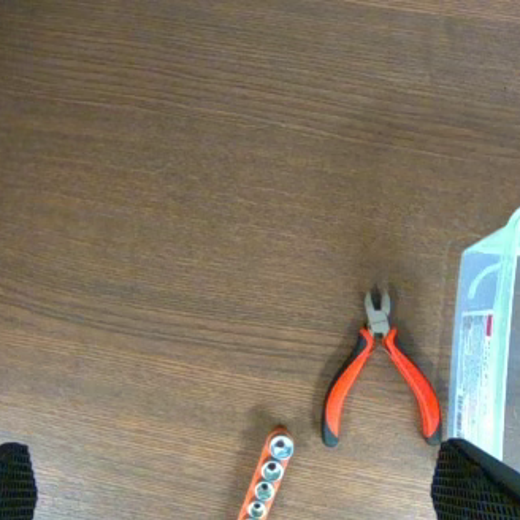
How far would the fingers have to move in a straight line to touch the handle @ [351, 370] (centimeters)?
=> Something like 26.7 cm.
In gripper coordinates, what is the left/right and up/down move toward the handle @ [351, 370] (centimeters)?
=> Move 7.7 cm to the right and 13.3 cm down.
